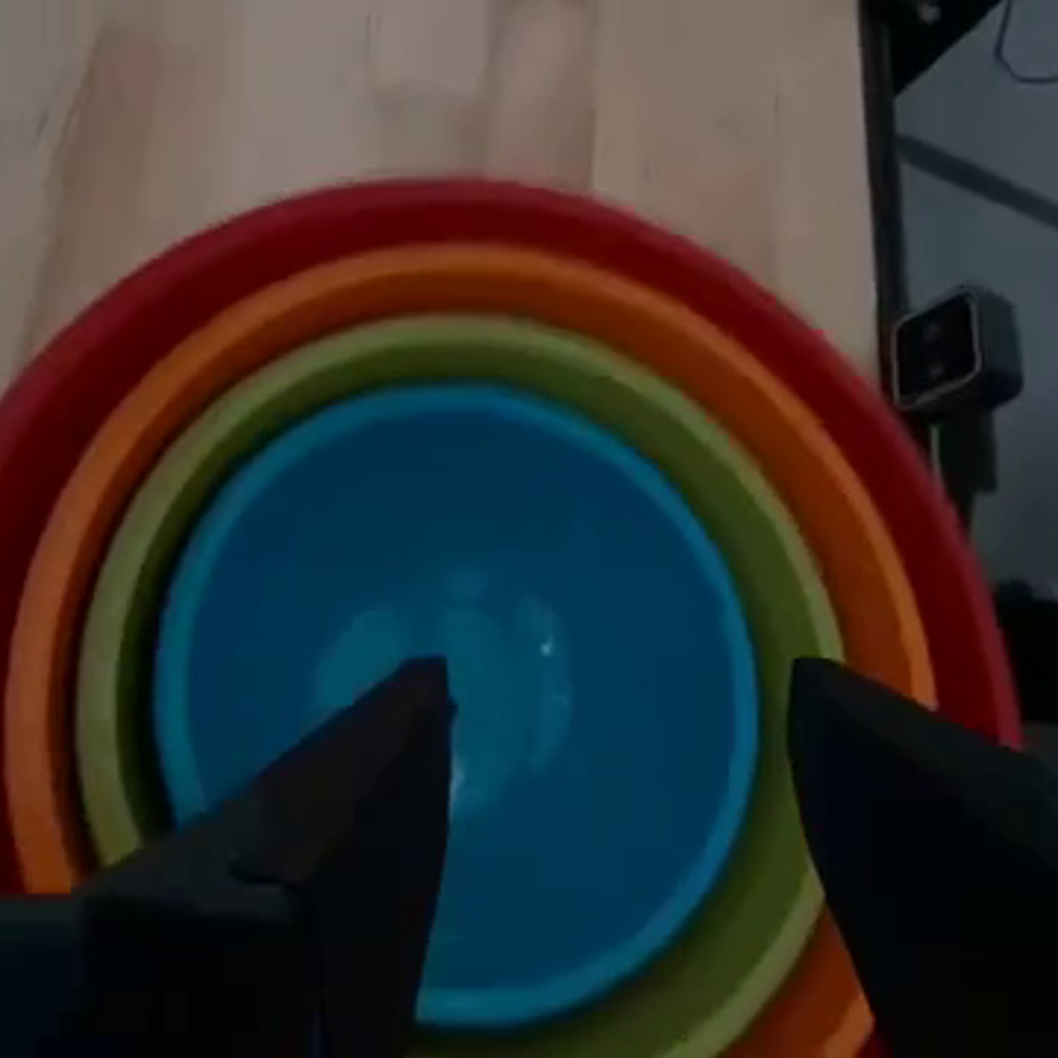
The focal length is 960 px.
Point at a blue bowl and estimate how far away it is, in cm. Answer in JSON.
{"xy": [445, 524], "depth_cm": 26.6}
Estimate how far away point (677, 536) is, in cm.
25.9
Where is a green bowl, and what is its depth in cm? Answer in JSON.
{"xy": [689, 1003], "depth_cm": 21.7}
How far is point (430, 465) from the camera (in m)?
0.254
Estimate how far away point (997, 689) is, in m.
0.252
